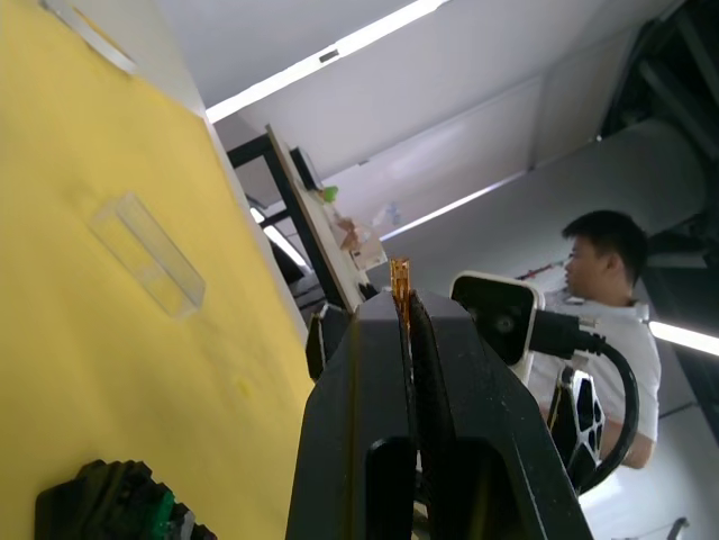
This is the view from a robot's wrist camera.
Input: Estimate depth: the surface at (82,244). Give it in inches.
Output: around 9.8 inches
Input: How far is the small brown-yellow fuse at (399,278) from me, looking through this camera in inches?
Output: around 3.8 inches
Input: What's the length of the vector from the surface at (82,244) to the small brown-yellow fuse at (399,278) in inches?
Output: around 8.9 inches
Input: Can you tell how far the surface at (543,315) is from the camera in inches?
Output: around 8.8 inches
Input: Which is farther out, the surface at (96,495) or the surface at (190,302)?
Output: the surface at (190,302)
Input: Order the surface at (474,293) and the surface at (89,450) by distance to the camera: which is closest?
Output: the surface at (89,450)
